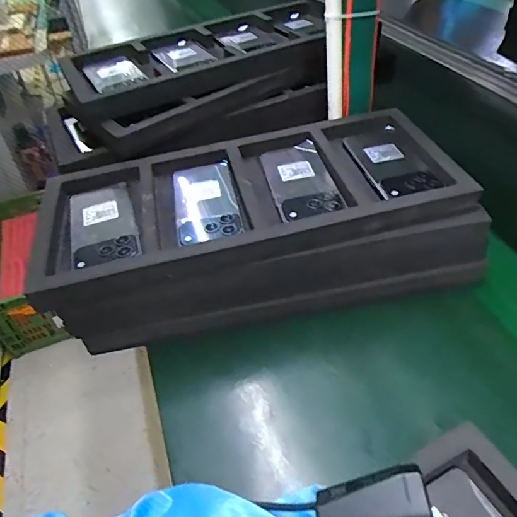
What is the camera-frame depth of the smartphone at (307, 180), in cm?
56.4
